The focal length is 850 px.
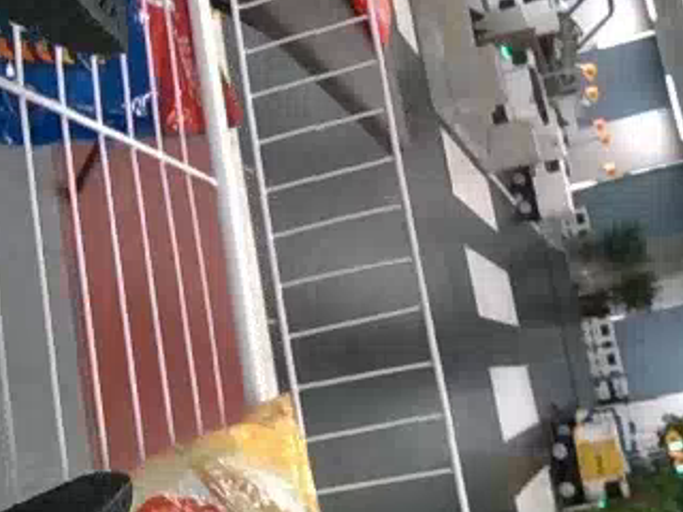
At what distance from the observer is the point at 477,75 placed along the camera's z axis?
22.719 feet

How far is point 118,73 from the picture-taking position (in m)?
0.458

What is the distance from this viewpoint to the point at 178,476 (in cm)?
28.5

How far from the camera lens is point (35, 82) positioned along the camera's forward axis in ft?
1.423

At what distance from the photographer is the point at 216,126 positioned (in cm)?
48.1

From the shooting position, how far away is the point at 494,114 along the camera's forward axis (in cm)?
747.9
